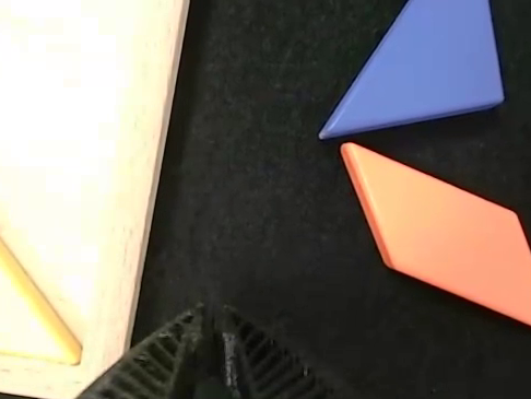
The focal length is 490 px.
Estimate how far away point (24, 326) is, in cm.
13.1
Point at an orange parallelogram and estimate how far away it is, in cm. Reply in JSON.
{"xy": [449, 236], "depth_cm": 13.2}
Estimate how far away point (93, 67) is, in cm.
13.3
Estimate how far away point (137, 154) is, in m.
0.133
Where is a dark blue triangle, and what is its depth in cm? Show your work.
Location: (425, 71)
Opposite edges: (395, 20), (414, 121)
Apparent size = sqrt((414 - 395)^2 + (121 - 20)^2) = 103 px
Physical size ≈ 2.6 cm
Depth = focal length * physical size / apparent size = 490 * 2.6 / 103 = 12.4 cm
